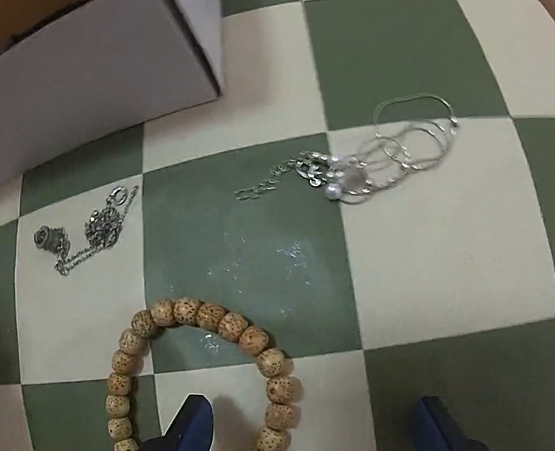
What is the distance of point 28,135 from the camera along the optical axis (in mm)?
142

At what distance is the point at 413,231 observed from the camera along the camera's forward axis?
0.124 metres

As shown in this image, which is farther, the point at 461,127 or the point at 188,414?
the point at 461,127

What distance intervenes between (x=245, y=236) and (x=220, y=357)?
41mm

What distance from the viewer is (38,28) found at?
93mm

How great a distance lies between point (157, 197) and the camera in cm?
14.5

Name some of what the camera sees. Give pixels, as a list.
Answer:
- wooden bead bracelet (201, 379)
- small charm chain (103, 227)

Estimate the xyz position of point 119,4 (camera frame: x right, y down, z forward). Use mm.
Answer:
(-47, -67, 96)

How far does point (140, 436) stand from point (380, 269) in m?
0.103

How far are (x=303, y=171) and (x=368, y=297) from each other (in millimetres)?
49

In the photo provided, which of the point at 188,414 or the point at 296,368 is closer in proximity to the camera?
the point at 188,414

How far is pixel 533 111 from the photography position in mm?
129

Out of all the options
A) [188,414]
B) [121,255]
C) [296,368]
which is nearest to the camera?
[188,414]

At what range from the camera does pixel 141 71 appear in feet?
0.418

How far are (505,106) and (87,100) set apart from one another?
0.523 ft

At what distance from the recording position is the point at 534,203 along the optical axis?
0.119 meters

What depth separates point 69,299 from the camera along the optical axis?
0.463ft

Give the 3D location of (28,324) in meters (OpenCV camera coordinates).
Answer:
(-0.110, 0.037, 0.143)
